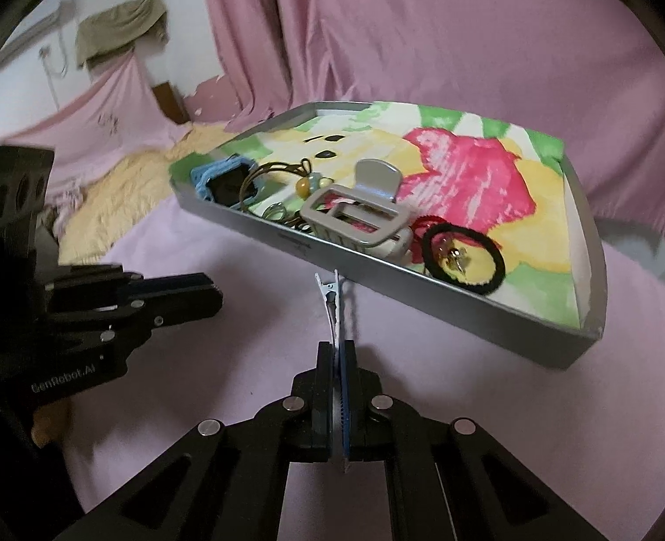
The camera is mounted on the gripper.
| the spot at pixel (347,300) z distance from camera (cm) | 14.5 |
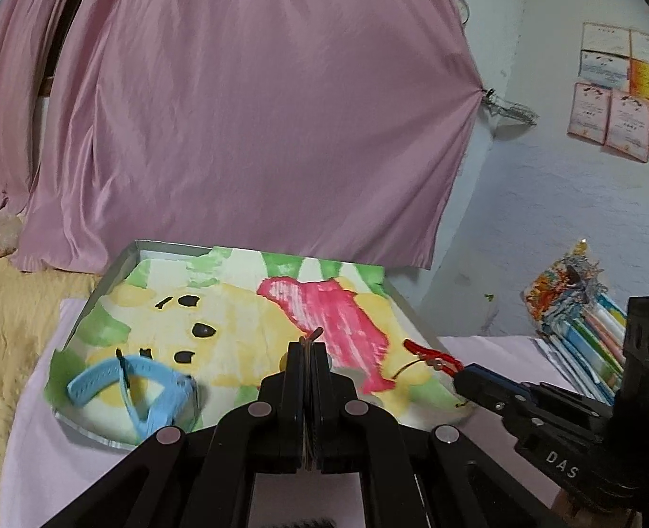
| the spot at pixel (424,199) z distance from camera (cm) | 113.9 |
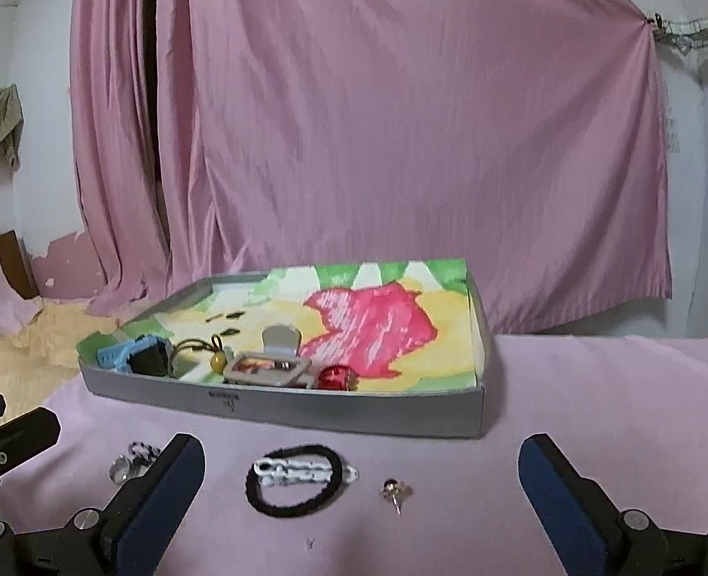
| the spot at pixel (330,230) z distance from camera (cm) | 105.5 |
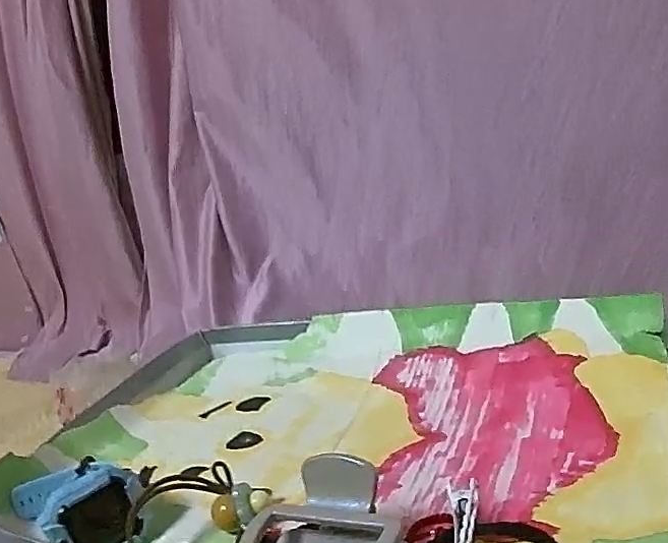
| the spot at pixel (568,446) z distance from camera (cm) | 28.4 |
